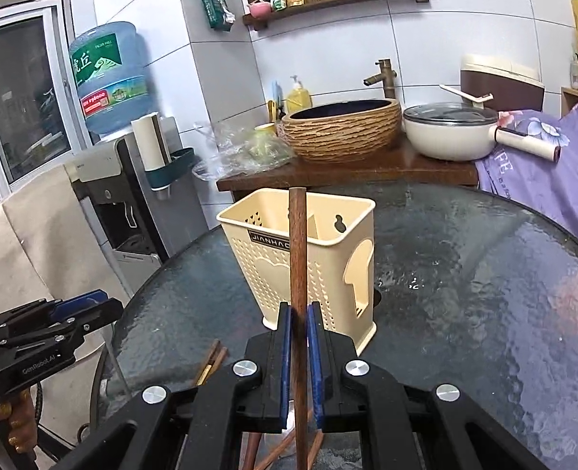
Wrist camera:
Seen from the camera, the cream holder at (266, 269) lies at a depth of 28.0 cm.
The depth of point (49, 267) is 81.3 cm.
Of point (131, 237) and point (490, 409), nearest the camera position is point (490, 409).
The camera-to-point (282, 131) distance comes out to 105.7 cm.
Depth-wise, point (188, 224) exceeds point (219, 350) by 74.2 cm.
